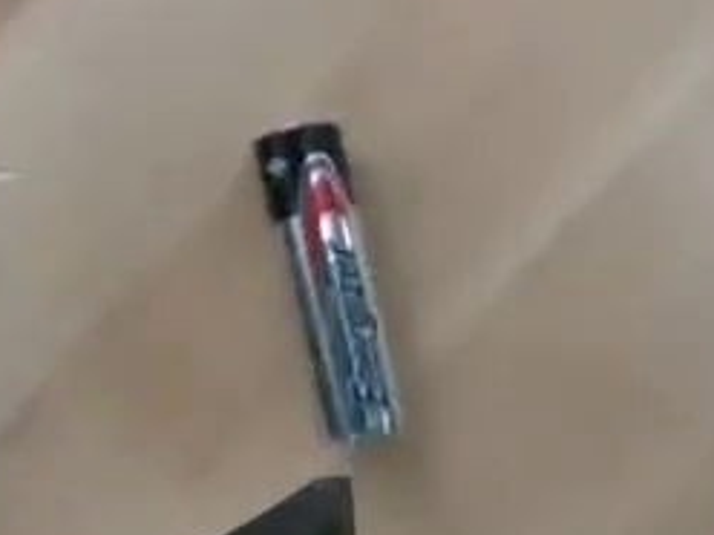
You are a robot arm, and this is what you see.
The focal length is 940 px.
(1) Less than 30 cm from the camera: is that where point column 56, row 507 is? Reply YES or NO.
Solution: YES
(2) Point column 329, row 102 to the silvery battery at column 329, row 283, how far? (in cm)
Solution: 3.1 cm
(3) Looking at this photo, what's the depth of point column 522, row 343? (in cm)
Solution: 15.2 cm
